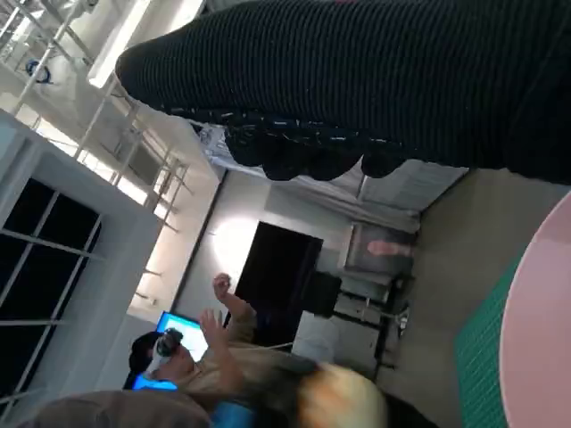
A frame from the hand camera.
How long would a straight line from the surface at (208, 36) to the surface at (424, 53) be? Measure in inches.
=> 1.7 inches.
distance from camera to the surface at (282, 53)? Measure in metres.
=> 0.068 metres.
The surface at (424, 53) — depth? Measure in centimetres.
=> 6.0 centimetres.
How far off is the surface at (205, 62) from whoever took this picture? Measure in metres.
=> 0.073 metres.
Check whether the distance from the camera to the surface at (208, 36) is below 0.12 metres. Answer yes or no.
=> Yes.
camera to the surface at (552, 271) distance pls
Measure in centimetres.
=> 21.9 centimetres.
